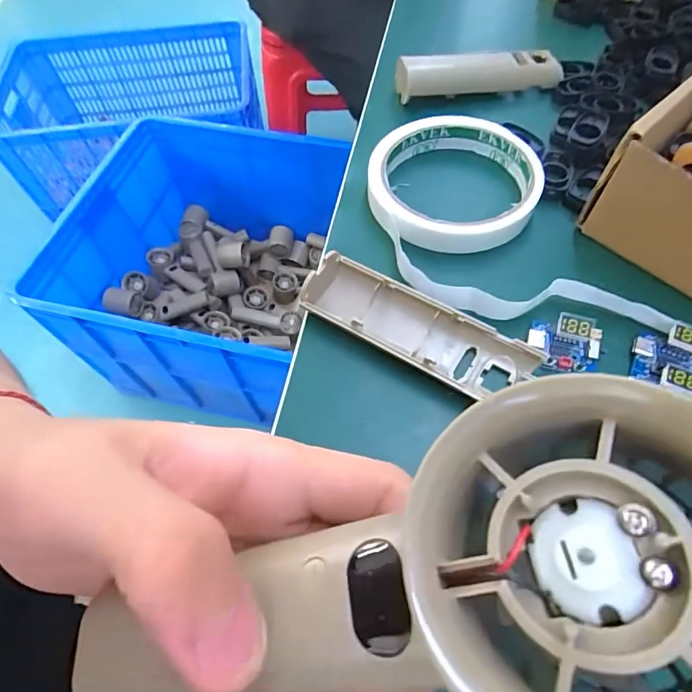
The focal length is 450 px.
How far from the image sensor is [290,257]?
1038mm

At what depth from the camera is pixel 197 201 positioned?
1.022 meters

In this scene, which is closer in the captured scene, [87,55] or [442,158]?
[442,158]

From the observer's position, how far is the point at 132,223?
36.98 inches

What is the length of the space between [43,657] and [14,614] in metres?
0.031

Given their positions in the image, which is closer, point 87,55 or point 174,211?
point 174,211

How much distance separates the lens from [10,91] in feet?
3.394

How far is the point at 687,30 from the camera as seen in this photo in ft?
0.994

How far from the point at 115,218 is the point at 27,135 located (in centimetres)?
26.5

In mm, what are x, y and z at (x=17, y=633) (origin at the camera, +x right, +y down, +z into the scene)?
(-193, 169, 265)

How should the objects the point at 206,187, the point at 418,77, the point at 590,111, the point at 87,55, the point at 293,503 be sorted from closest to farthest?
the point at 293,503 < the point at 590,111 < the point at 418,77 < the point at 206,187 < the point at 87,55

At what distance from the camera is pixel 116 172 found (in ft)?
2.813

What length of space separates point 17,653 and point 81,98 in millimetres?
1340

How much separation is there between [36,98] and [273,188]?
2.420 feet

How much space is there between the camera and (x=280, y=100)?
4.242ft

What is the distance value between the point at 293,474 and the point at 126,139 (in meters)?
0.932

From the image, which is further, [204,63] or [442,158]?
[204,63]

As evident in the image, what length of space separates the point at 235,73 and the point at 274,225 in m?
0.547

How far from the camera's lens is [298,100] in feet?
4.117

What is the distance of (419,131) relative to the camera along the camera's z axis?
0.263 metres

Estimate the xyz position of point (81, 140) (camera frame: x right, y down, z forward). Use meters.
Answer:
(-0.564, -0.439, 0.962)

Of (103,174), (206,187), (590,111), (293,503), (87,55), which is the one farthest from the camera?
(87,55)

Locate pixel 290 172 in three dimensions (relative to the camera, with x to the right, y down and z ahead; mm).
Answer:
(-111, -351, 911)
